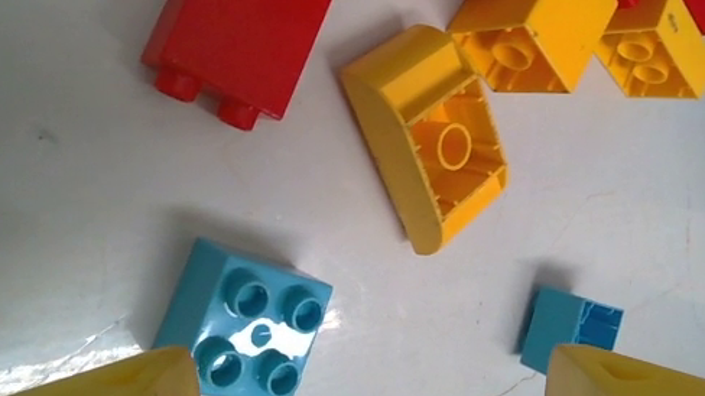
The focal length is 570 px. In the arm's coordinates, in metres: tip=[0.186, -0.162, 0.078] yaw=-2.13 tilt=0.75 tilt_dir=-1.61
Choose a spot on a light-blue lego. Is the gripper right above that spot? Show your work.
Light-blue lego: pixel (247, 315)
Going straight down, the gripper lands at: (250, 305)
Offset right in the image ≈ -0.001 m
Offset up in the image ≈ -0.003 m
Image right, in the arm's axes = (cos(yaw), sin(yaw)) = (cos(-2.13), sin(-2.13)) = (-0.531, -0.848)
Image up, in the arm's axes = (-sin(yaw), cos(yaw)) = (0.848, -0.531)
Move = offset right × image right + offset up × image up = -0.001 × (-0.531, -0.848) + (-0.003) × (0.848, -0.531) = (-0.002, 0.002) m
Target = tip + move = (0.186, -0.162) + (-0.002, 0.002) = (0.184, -0.160) m
Distance to move = √((-0.002)² + 0.002²) = 0.003 m
Lined up (within 0.02 m)? 0.003 < 0.02, so yes
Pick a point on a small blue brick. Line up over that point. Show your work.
Small blue brick: pixel (565, 317)
Going straight down, the gripper lands at: (250, 305)
Offset right in the image ≈ 0.130 m
Offset up in the image ≈ -0.036 m
Image right, in the arm's axes = (cos(yaw), sin(yaw)) = (cos(-2.13), sin(-2.13)) = (-0.531, -0.848)
Image up, in the arm's axes = (-sin(yaw), cos(yaw)) = (0.848, -0.531)
Move = offset right × image right + offset up × image up = 0.130 × (-0.531, -0.848) + (-0.036) × (0.848, -0.531) = (-0.100, -0.091) m
Target = tip + move = (0.186, -0.162) + (-0.100, -0.091) = (0.086, -0.253) m
Distance to move = √((-0.100)² + (-0.091)²) = 0.135 m
Lined up before moving (within 0.02 m)? 0.135 ≥ 0.02, so no
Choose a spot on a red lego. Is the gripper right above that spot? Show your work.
Red lego: pixel (237, 28)
Going straight down, the gripper lands at: (250, 305)
Offset right in the image ≈ 0.002 m
Offset up in the image ≈ 0.061 m
Image right, in the arm's axes = (cos(yaw), sin(yaw)) = (cos(-2.13), sin(-2.13)) = (-0.531, -0.848)
Image up, in the arm's axes = (-sin(yaw), cos(yaw)) = (0.848, -0.531)
Move = offset right × image right + offset up × image up = 0.002 × (-0.531, -0.848) + 0.061 × (0.848, -0.531) = (0.051, -0.034) m
Target = tip + move = (0.186, -0.162) + (0.051, -0.034) = (0.237, -0.196) m
Distance to move = √(0.051² + (-0.034)²) = 0.061 m
Lined up (within 0.02 m)? 0.061 ≥ 0.02, so no
